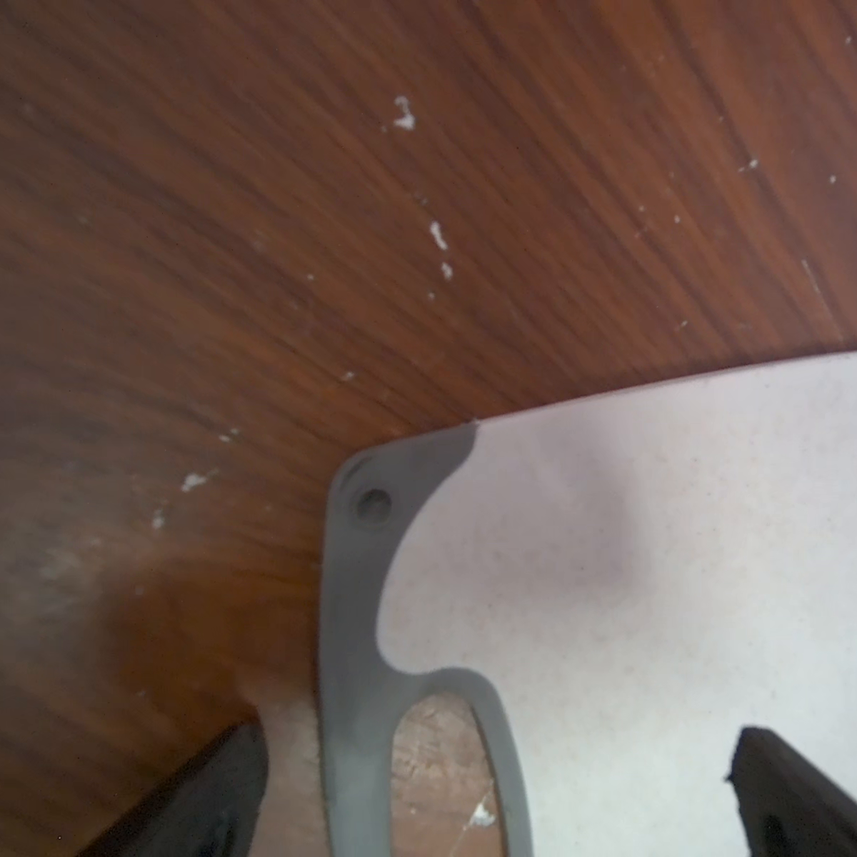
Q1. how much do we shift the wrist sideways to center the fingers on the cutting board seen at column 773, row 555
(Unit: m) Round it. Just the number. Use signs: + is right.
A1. 0.08

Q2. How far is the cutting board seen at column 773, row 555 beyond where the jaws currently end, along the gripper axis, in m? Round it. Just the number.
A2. 0.05

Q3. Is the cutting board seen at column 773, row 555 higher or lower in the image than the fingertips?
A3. higher

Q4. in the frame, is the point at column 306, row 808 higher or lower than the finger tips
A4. lower

